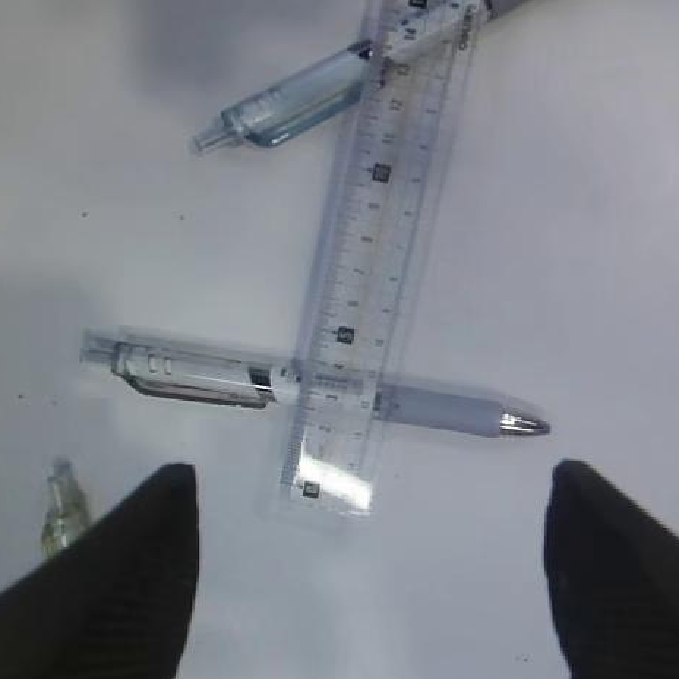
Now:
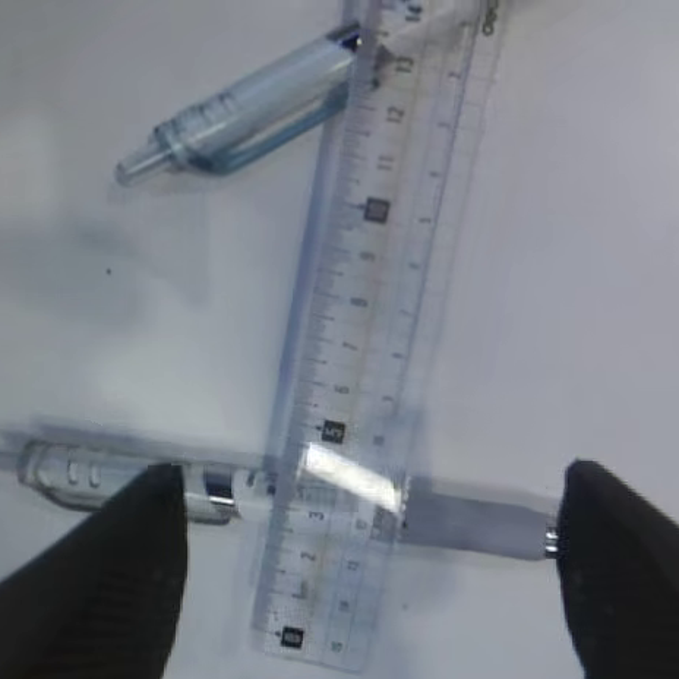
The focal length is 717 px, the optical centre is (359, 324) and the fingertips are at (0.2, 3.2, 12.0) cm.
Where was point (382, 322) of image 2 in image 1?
[383, 255]
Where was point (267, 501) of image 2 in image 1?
[295, 387]
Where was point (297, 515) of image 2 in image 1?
[318, 398]
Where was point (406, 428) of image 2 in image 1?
[400, 332]
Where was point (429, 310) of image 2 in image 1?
[418, 246]
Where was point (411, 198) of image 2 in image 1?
[407, 164]
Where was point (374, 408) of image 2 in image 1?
[376, 318]
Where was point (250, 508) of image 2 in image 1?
[283, 393]
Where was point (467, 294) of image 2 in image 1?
[447, 238]
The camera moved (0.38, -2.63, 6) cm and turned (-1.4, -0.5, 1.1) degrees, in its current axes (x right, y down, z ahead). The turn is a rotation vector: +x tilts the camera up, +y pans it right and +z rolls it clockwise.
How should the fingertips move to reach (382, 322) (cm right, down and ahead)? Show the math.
In image 1: (383, 255)
Lens distortion: small
With the camera's turn undone = (383, 255) rotated by (1.4, 0.5, -1.1) degrees = (388, 237)
Parallax in y = 237 - 322 = -85 px
Pixels from centre = 237 - 324 = -87 px
Depth = (focal length · move down - pixels from centre · move ahead) / parallax = (717 · (-2.63) - (-87) · 6) / (-85) = (-1885.71 - (-522)) / (-85) = -1363.71 / (-85) = 16.0 cm
Right of the camera = (x - centre x) · depth / focal length = (382 - 359) · 16.0 / 717 = 0.5 cm
Down from the camera = (y - centre y) · depth / focal length = (322 - 324) · 16.0 / 717 = 0.0 cm
Offset = (right, down, depth) - fingertips = (0.5, 0.0, 16.0) - (0.2, 3.2, 12.0) = (0.3, -3.2, 4.0) cm
Is that point where the fingertips would close? no
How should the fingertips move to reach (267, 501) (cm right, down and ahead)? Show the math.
In image 1: (295, 387)
Lens distortion: small
With the camera's turn undone = (295, 387) rotated by (1.4, 0.5, -1.1) degrees = (302, 370)
Parallax in y = 370 - 501 = -131 px
Pixels from centre = 370 - 324 = 46 px
Depth = (focal length · move down - pixels from centre · move ahead) / parallax = (717 · (-2.63) - 46 · 6) / (-131) = (-1885.71 - 276) / (-131) = -2161.71 / (-131) = 16.5 cm
Right of the camera = (x - centre x) · depth / focal length = (267 - 359) · 16.5 / 717 = -2.1 cm
Down from the camera = (y - centre y) · depth / focal length = (501 - 324) · 16.5 / 717 = 4.1 cm
Offset = (right, down, depth) - fingertips = (-2.1, 4.1, 16.5) - (0.2, 3.2, 12.0) = (-2.3, 0.9, 4.5) cm
Is that point where the fingertips would close? no
